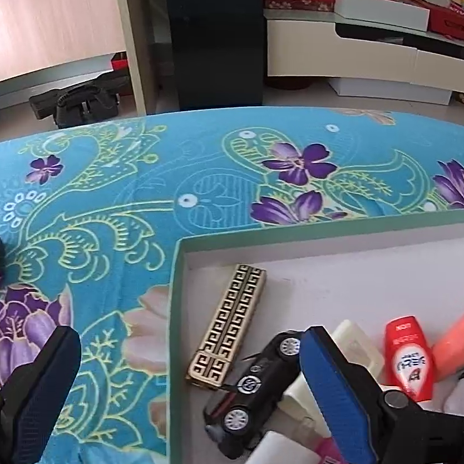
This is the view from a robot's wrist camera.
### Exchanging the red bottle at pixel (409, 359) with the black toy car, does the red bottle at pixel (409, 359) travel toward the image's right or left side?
left

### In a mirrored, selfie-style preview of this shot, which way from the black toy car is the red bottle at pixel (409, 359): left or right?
left

